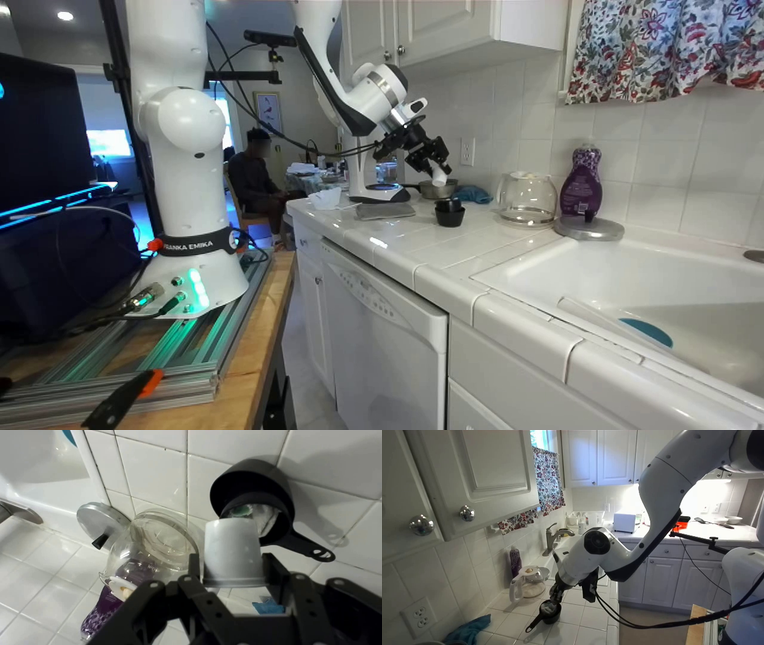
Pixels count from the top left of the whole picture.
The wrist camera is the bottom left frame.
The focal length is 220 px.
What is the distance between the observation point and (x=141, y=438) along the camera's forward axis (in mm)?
300

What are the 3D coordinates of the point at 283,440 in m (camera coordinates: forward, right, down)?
(0.228, 0.095, -0.102)

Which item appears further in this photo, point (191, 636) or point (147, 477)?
point (147, 477)

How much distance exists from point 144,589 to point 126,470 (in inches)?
11.60

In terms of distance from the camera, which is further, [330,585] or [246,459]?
[246,459]

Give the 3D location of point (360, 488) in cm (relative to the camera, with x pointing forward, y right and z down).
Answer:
(23.3, 17.8, -5.4)

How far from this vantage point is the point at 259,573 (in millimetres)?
154

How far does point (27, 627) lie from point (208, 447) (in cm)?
57.4

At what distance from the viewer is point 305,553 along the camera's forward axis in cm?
26.3

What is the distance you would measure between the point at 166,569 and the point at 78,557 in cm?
32.2

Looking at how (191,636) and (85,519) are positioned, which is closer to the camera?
(191,636)

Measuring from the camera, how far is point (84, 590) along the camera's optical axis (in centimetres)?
57.7

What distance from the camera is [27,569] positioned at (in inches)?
24.12

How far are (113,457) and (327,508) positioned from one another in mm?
314

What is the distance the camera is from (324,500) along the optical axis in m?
0.259

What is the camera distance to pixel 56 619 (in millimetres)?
527

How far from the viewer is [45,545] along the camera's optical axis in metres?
0.671
